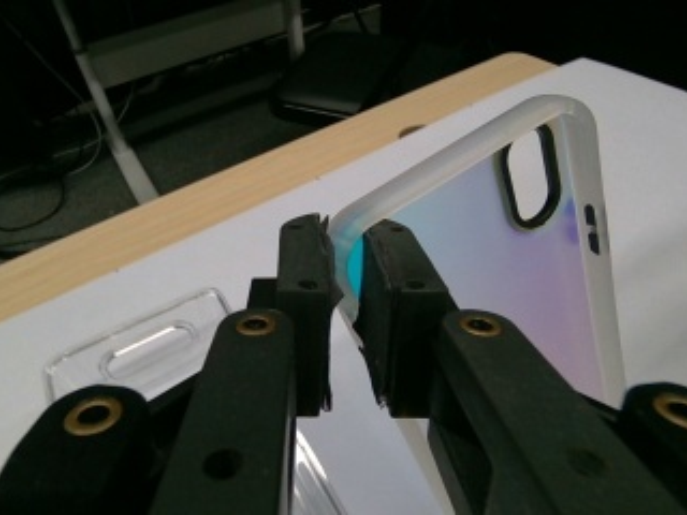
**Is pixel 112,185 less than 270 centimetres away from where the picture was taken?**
Yes.

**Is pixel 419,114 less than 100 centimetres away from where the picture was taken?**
Yes.

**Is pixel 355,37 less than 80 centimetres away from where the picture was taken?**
No.

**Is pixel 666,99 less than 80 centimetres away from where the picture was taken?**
Yes.

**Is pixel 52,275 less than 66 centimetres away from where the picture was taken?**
Yes.

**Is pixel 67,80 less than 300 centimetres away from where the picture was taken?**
Yes.

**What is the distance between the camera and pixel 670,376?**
29.7 centimetres.

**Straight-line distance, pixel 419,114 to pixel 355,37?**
72.6 centimetres.

